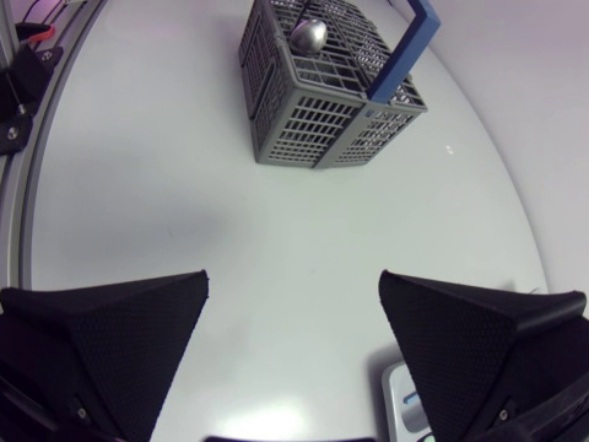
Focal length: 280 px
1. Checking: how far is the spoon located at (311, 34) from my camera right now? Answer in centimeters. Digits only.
18.5
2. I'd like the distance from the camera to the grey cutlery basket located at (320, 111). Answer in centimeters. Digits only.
21.6
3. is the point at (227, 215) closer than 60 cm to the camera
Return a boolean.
true
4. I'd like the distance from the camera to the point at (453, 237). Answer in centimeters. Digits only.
36.3
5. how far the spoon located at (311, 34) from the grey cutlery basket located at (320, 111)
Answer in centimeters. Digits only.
6.5
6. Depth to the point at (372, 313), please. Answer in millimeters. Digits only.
270
